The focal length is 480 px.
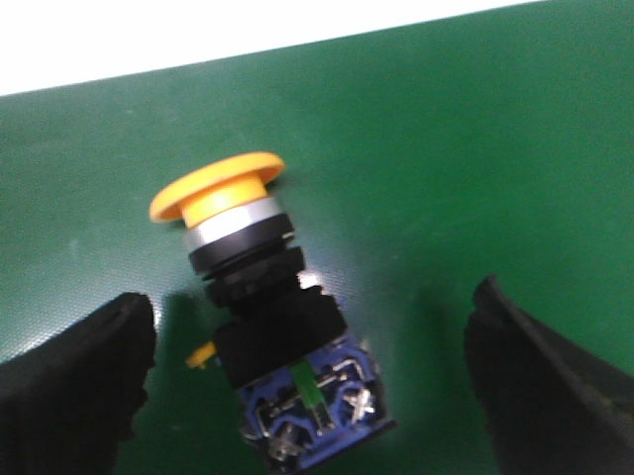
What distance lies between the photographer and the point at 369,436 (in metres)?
0.132

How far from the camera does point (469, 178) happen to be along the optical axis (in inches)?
6.53

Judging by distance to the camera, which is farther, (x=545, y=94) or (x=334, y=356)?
(x=545, y=94)

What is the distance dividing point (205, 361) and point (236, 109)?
8.1cm

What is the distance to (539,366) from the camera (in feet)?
0.265

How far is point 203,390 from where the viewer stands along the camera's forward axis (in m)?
0.143

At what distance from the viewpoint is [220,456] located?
0.458 ft

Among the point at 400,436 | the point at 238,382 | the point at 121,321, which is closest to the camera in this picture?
the point at 121,321

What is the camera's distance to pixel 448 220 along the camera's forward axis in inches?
6.38

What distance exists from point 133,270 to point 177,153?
39mm

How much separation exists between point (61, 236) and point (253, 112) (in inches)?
2.76

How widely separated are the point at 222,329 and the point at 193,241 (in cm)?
2.4

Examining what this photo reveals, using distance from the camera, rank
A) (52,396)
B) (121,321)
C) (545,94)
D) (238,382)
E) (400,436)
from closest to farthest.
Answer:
1. (52,396)
2. (121,321)
3. (238,382)
4. (400,436)
5. (545,94)

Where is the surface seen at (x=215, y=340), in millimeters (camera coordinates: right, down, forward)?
(-27, 33, 128)

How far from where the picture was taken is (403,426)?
14.7cm

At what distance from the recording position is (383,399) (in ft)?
0.475

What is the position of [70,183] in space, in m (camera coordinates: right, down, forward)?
(-0.076, -0.010, 0.151)

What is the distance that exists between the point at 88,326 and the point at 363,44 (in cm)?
12.9

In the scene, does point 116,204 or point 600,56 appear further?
point 600,56

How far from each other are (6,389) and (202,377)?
0.080 metres

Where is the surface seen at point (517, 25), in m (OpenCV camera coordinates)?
(0.074, -0.070, 0.181)

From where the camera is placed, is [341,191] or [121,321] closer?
[121,321]

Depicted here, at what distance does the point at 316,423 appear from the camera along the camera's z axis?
4.99 inches
